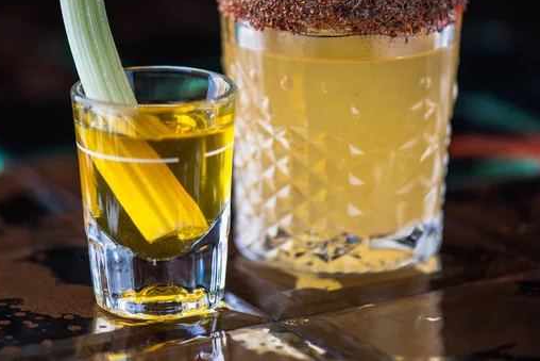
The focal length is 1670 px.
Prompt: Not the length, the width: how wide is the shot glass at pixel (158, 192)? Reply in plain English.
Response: I'd say 4.4 centimetres.

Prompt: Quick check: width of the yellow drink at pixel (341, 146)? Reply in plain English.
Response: My estimate is 7.5 centimetres.

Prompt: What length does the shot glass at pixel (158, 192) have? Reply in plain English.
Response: 7.4 centimetres.

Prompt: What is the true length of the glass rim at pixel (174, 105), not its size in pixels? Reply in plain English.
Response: Maybe 4.9 centimetres.

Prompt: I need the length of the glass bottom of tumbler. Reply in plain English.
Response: Looks like 6.4 centimetres.

